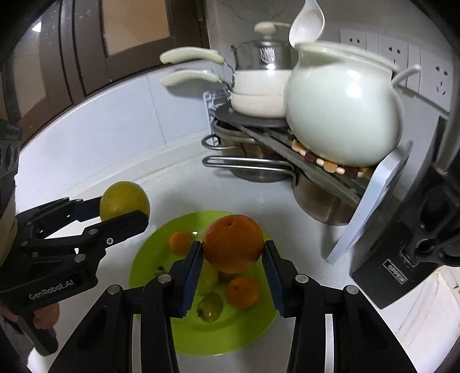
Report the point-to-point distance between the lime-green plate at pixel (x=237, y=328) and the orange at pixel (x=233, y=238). They're about 14 centimetres apart.
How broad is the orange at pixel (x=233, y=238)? Looks like 4 centimetres.
